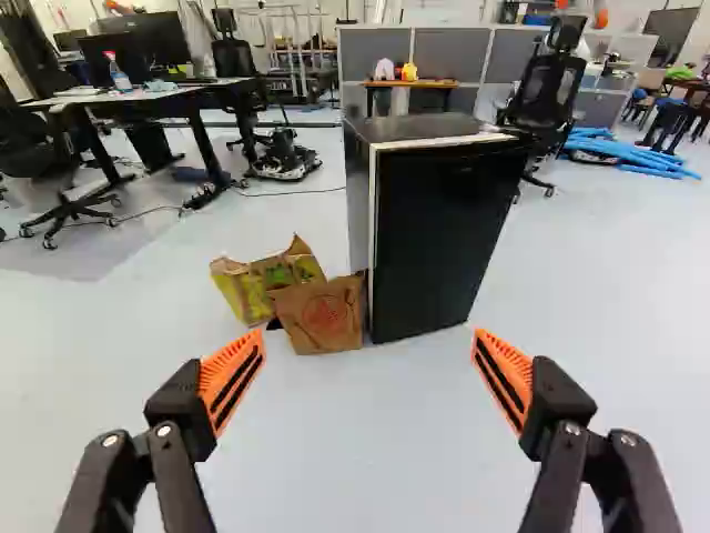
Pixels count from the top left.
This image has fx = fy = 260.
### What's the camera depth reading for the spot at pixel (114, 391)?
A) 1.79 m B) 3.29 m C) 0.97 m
C

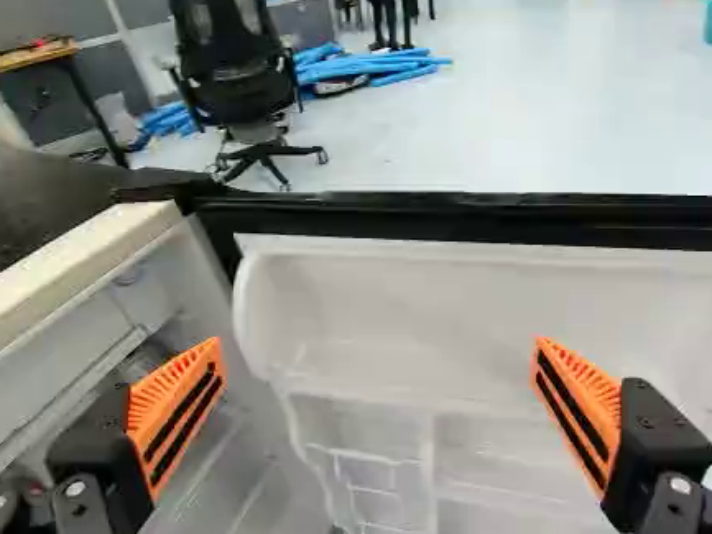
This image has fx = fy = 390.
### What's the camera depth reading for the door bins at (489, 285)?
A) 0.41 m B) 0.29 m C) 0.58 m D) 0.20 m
B

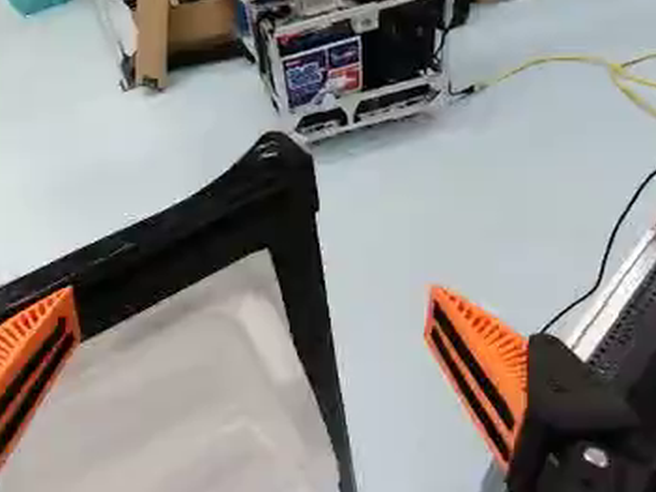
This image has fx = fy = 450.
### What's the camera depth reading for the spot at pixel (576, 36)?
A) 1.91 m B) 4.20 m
A

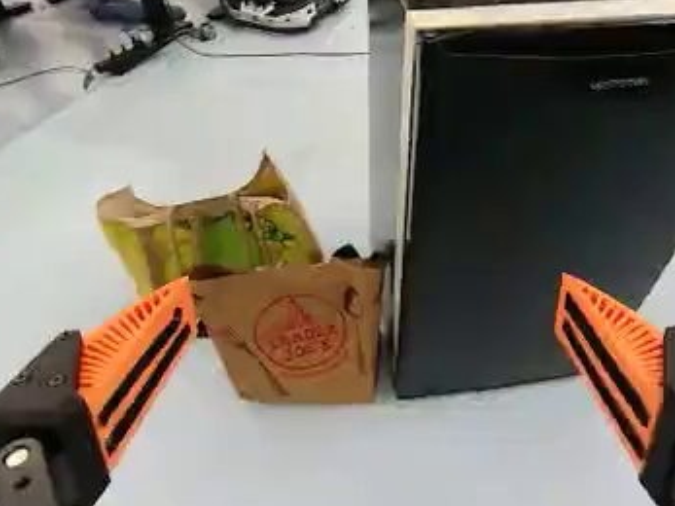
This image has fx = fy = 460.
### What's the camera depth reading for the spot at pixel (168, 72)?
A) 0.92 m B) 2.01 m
B

